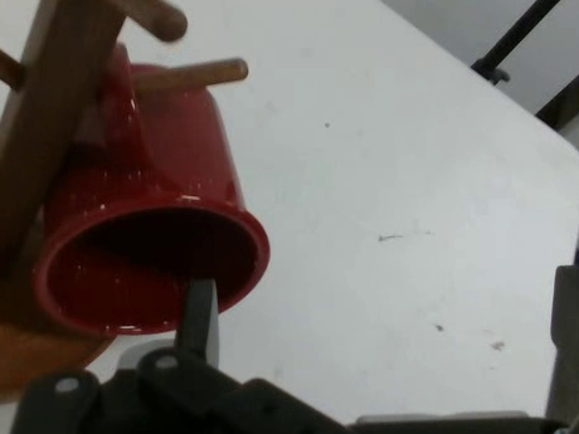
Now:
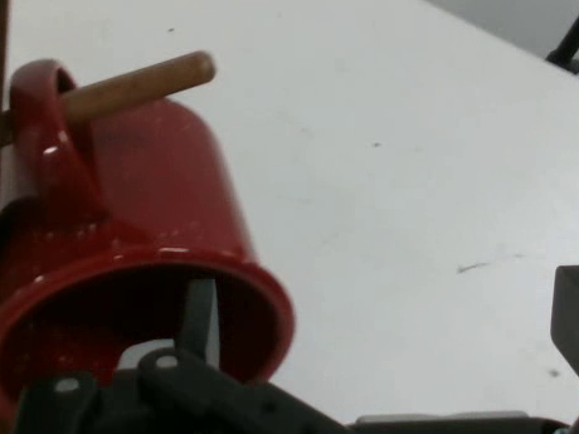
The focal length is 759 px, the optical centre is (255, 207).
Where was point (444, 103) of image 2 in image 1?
[386, 95]
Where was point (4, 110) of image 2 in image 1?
[98, 82]
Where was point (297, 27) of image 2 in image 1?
[271, 6]
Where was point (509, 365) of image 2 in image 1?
[408, 318]
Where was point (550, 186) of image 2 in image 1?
[460, 179]
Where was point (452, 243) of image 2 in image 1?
[378, 216]
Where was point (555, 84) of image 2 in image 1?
[478, 91]
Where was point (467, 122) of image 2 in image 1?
[402, 115]
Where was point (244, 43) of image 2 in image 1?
[225, 14]
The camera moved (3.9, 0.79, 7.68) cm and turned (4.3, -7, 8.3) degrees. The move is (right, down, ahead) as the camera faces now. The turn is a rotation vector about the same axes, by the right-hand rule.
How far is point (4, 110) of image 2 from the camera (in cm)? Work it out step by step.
In image 1: (98, 82)
Lens distortion: small
Corrected for the turn = (98, 82) rotated by (-4.3, 7, -8.3) degrees = (182, 158)
Parallax in x = 182 - 4 = 178 px
Pixels from centre = 182 - 255 = -73 px
Depth = (focal length * move right - pixels from centre * move ahead) / parallax = (759 * 3.9 - (-73) * 7.68) / 178 = (2960.1 - (-560.64)) / 178 = 3520.74 / 178 = 19.8 cm
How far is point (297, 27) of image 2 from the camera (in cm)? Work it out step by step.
In image 1: (271, 6)
Lens distortion: small
Corrected for the turn = (271, 6) rotated by (-4.3, 7, -8.3) degrees = (338, 58)
Parallax in x = 338 - 297 = 41 px
Pixels from centre = 338 - 255 = 83 px
Depth = (focal length * move right - pixels from centre * move ahead) / parallax = (759 * 3.9 - 83 * 7.68) / 41 = (2960.1 - 637.44) / 41 = 2322.66 / 41 = 56.7 cm
